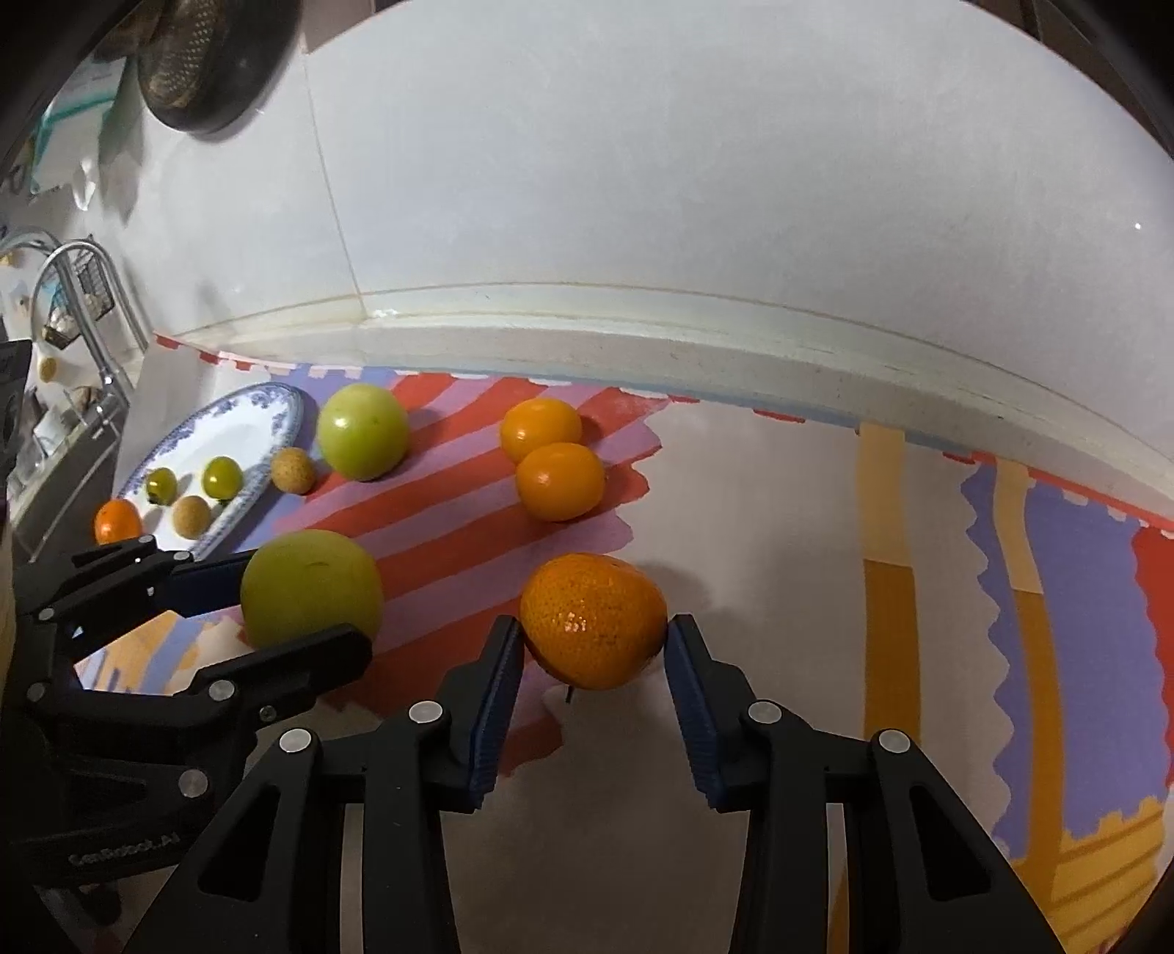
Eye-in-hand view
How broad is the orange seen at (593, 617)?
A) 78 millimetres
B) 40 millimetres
B)
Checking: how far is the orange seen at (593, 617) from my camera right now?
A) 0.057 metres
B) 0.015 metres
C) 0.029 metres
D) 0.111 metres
D)
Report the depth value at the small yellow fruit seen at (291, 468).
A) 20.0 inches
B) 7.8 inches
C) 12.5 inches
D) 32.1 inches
B)
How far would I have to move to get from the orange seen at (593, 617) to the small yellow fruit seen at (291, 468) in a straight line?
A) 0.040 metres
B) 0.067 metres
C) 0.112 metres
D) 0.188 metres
D)
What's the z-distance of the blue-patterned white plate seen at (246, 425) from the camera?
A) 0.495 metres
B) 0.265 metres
B)
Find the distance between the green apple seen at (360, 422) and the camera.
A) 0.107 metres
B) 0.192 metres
B)
